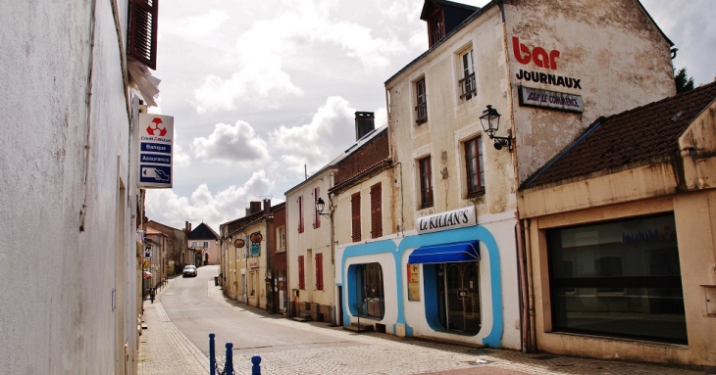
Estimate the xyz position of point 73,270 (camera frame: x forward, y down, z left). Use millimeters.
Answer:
(2789, 407, 1393)

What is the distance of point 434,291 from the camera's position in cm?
1705

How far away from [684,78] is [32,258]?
78.4 ft

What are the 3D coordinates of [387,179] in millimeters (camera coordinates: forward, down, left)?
(19484, -268, -1021)

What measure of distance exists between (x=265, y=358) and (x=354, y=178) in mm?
9952

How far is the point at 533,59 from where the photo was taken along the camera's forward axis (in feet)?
45.9

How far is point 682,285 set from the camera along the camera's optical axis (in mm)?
9594

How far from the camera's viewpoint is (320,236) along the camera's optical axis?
26.8 m

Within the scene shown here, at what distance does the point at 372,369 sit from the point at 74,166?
9.74m

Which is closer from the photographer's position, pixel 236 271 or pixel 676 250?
pixel 676 250

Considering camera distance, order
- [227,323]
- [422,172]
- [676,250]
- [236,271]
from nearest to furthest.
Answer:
[676,250], [422,172], [227,323], [236,271]

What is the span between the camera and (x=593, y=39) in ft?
49.2

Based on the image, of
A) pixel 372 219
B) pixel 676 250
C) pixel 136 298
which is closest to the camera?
pixel 676 250

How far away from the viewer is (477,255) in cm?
1436

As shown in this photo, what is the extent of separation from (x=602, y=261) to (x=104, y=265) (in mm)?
9718

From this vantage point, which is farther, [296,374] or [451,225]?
[451,225]

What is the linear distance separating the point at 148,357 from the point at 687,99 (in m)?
14.2

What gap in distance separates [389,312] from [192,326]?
9861mm

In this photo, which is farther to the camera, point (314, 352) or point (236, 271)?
point (236, 271)

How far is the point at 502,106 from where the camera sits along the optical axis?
45.0 feet

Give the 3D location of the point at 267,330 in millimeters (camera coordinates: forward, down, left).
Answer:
(21844, 5481, 3473)

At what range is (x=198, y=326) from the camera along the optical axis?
24.5 metres

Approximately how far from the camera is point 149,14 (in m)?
8.45
